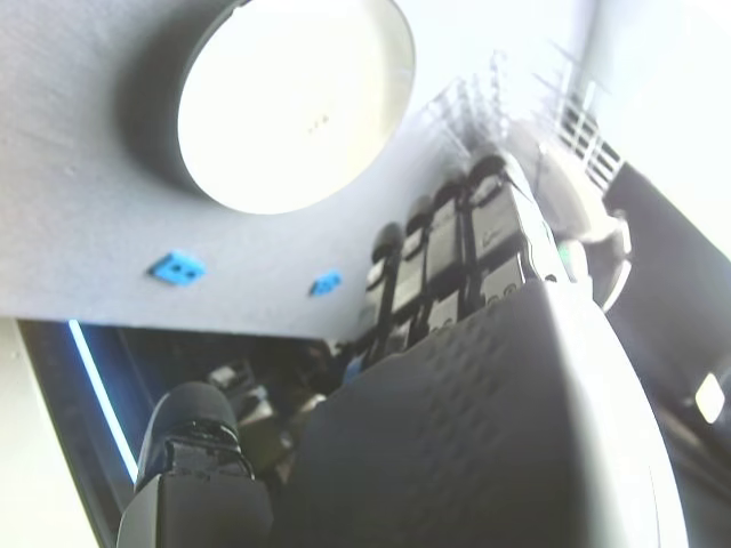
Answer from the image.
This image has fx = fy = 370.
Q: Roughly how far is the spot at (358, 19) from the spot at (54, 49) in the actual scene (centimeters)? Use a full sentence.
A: A straight line from the spot at (358, 19) to the spot at (54, 49) would be 18.0 centimeters long.
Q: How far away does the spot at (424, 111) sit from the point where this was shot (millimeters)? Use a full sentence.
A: In camera coordinates, the spot at (424, 111) has a depth of 396 millimeters.
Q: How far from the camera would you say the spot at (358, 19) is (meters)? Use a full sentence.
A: Along the camera's viewing axis, the spot at (358, 19) is 0.263 meters out.
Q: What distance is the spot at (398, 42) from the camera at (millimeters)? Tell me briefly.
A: The spot at (398, 42) sits 275 millimeters from the camera.
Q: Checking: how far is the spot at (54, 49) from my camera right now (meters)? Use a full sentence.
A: The camera is separated from the spot at (54, 49) by 0.176 meters.
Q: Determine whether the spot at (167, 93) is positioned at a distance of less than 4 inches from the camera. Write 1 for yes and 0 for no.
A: 0
